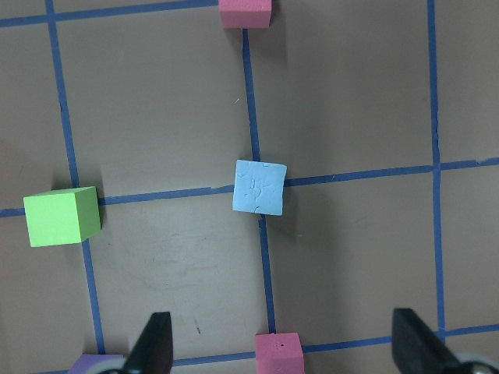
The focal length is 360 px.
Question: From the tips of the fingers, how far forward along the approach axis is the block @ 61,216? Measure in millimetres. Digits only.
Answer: 258

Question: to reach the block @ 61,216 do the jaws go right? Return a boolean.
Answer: False

